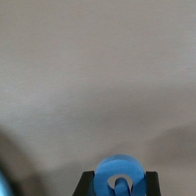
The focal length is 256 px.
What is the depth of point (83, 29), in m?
0.21
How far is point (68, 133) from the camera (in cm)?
22.0
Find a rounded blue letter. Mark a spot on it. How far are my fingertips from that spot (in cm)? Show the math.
Where the fingertips would meet: pixel (120, 184), depth ≈ 16.4 cm
Rounded blue letter: pixel (119, 181), depth ≈ 15.1 cm
Forward = object depth - fingertip depth = 15.1 - 16.4 = -1.3 cm
Right of the fingertips ≈ 0.0 cm
Down from the fingertips ≈ -0.6 cm
Total distance = √(forward² + right² + down²) = √((-1.3)² + 0.0² + (-0.6)²) = 1.4 cm
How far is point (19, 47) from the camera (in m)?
0.22
